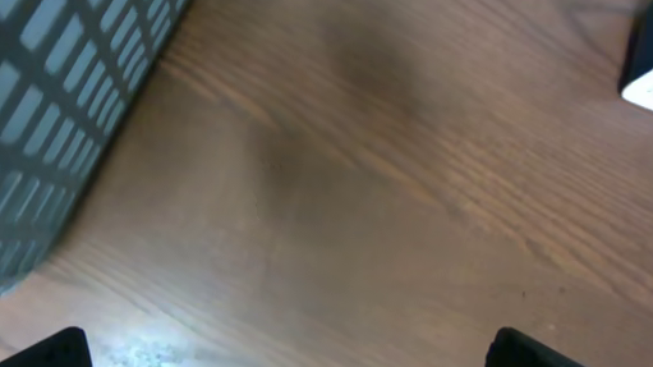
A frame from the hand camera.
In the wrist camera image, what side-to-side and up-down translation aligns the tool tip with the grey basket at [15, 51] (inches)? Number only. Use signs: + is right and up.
-3.9, 2.2
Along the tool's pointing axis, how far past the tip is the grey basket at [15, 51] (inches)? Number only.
3.5
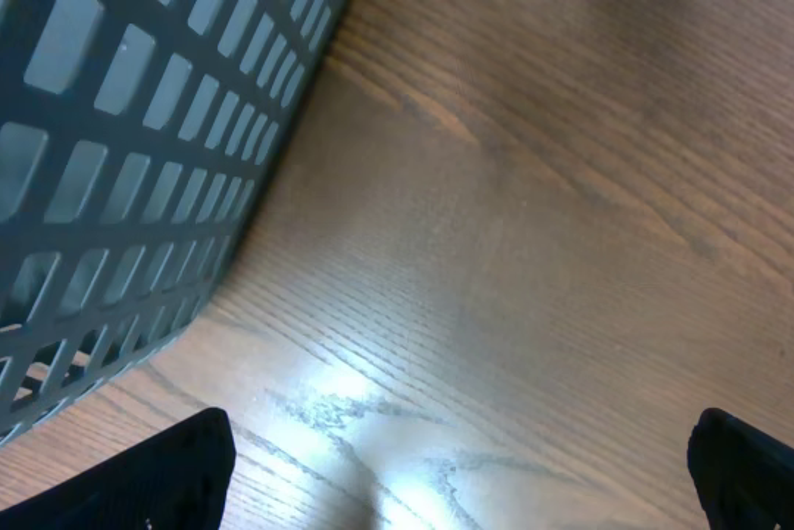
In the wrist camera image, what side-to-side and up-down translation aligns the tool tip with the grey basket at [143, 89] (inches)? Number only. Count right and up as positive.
-3.9, 2.2
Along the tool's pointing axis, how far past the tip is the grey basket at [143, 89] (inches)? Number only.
3.4
